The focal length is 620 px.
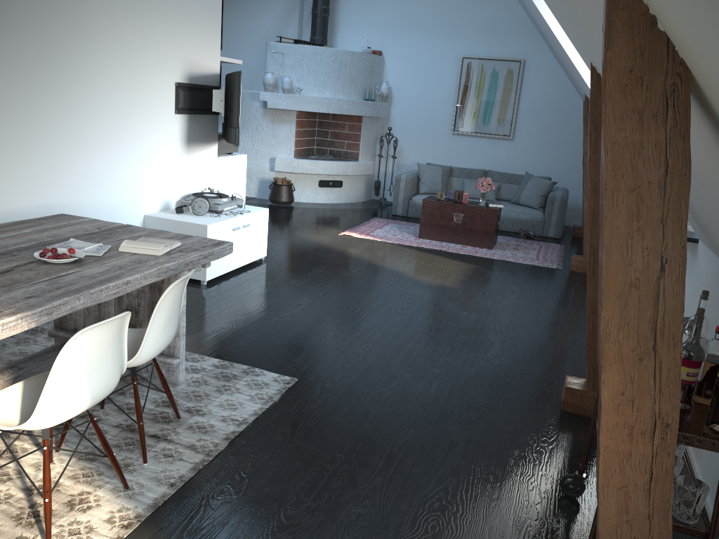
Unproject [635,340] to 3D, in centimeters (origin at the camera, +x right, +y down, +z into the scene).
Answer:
(55, 14, 125)

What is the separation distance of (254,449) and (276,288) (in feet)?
8.20

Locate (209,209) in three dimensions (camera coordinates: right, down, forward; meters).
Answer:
(-1.29, -0.52, 5.38)

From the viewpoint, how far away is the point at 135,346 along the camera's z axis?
282cm

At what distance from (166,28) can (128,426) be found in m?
3.46

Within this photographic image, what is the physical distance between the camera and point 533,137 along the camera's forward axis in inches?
376

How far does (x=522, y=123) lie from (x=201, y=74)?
5602 millimetres

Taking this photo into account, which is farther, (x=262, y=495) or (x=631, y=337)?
(x=262, y=495)

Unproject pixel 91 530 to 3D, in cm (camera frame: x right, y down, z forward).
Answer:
(-95, 93, 222)

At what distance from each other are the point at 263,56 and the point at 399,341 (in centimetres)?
769

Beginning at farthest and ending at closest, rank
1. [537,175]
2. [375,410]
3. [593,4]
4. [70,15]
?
[537,175] → [70,15] → [375,410] → [593,4]

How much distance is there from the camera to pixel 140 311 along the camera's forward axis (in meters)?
3.31

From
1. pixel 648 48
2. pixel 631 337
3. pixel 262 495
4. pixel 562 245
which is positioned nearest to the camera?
pixel 648 48

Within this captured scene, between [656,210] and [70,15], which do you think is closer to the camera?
[656,210]

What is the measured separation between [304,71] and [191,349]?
20.9 ft

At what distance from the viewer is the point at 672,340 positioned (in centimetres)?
123

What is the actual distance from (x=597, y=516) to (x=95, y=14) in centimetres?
441

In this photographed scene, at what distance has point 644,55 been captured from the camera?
1138mm

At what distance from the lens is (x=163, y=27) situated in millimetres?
5004

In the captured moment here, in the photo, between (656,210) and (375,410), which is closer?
(656,210)

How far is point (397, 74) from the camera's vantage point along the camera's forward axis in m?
10.0

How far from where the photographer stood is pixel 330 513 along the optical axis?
2.43 metres

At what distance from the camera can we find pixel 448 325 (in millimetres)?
4692
